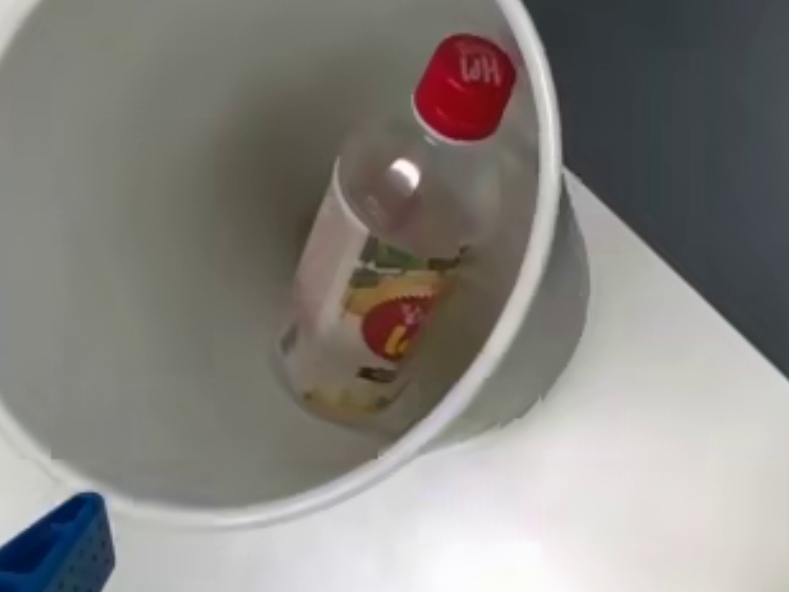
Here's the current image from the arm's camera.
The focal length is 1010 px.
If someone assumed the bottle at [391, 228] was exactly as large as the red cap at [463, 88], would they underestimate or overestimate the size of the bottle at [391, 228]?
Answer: underestimate
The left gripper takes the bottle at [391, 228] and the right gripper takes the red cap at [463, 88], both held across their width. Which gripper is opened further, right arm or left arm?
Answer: left arm
